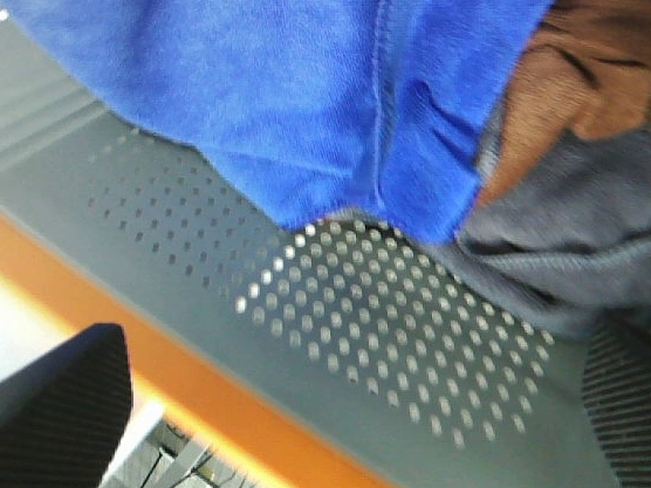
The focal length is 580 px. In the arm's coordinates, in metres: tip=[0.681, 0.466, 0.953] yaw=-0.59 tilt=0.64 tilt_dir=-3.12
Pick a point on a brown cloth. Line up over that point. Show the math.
Brown cloth: at (617, 60)
Spot straight below the gripper: (572, 62)
Error right in the picture ≈ 0.015 m
Error up in the picture ≈ 0.001 m
Picture right, in the arm's axes = (cos(yaw), sin(yaw)) = (cos(-0.59), sin(-0.59)) = (0.831, -0.556)
Picture up, in the arm's axes = (-sin(yaw), cos(yaw)) = (0.556, 0.831)
Move = error right * picture right + error up * picture up = 0.015 * (0.831, -0.556) + 0.001 * (0.556, 0.831) = (0.013, -0.008) m
Target = tip + move = (0.681, 0.466) + (0.013, -0.008) = (0.694, 0.458) m
Distance to move = sqrt(0.013^2 + (-0.008)^2) = 0.015 m
Lined up before the move (within 0.02 m)? 0.015 < 0.02, so yes
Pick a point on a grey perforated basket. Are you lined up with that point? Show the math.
Grey perforated basket: at (383, 317)
Spot straight below the gripper: (572, 62)
Error right in the picture ≈ -0.044 m
Error up in the picture ≈ -0.122 m
Picture right, in the arm's axes = (cos(yaw), sin(yaw)) = (cos(-0.59), sin(-0.59)) = (0.831, -0.556)
Picture up, in the arm's axes = (-sin(yaw), cos(yaw)) = (0.556, 0.831)
Move = error right * picture right + error up * picture up = -0.044 * (0.831, -0.556) + (-0.122) * (0.556, 0.831) = (-0.104, -0.077) m
Target = tip + move = (0.681, 0.466) + (-0.104, -0.077) = (0.577, 0.389) m
Distance to move = sqrt((-0.104)^2 + (-0.077)^2) = 0.129 m
Lined up (within 0.02 m)? 0.129 >= 0.02, so no
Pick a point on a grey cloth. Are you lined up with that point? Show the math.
Grey cloth: at (593, 236)
Spot straight below the gripper: (572, 62)
Error right in the picture ≈ 0.031 m
Error up in the picture ≈ -0.060 m
Picture right, in the arm's axes = (cos(yaw), sin(yaw)) = (cos(-0.59), sin(-0.59)) = (0.831, -0.556)
Picture up, in the arm's axes = (-sin(yaw), cos(yaw)) = (0.556, 0.831)
Move = error right * picture right + error up * picture up = 0.031 * (0.831, -0.556) + (-0.060) * (0.556, 0.831) = (-0.008, -0.067) m
Target = tip + move = (0.681, 0.466) + (-0.008, -0.067) = (0.673, 0.399) m
Distance to move = sqrt((-0.008)^2 + (-0.067)^2) = 0.067 m
Lined up (within 0.02 m)? 0.067 >= 0.02, so no
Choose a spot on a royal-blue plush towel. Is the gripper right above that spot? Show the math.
Royal-blue plush towel: at (301, 60)
Spot straight below the gripper: (572, 62)
Error right in the picture ≈ -0.112 m
Error up in the picture ≈ -0.018 m
Picture right, in the arm's axes = (cos(yaw), sin(yaw)) = (cos(-0.59), sin(-0.59)) = (0.831, -0.556)
Picture up, in the arm's axes = (-sin(yaw), cos(yaw)) = (0.556, 0.831)
Move = error right * picture right + error up * picture up = -0.112 * (0.831, -0.556) + (-0.018) * (0.556, 0.831) = (-0.103, 0.047) m
Target = tip + move = (0.681, 0.466) + (-0.103, 0.047) = (0.578, 0.513) m
Distance to move = sqrt((-0.103)^2 + 0.047^2) = 0.113 m
Lined up (within 0.02 m)? 0.113 >= 0.02, so no
